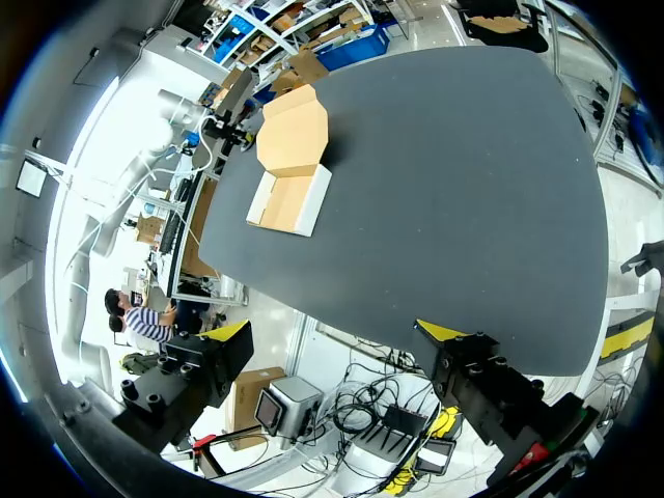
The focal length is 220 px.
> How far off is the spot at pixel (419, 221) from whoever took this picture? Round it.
30 cm
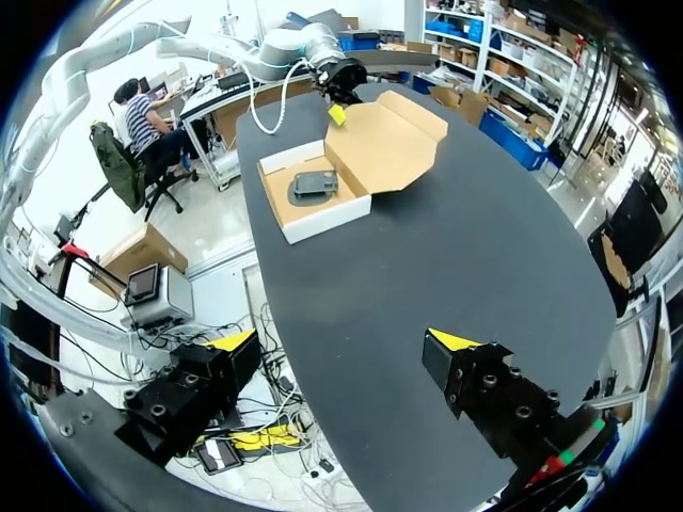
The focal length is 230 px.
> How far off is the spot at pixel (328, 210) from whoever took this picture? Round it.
32 cm
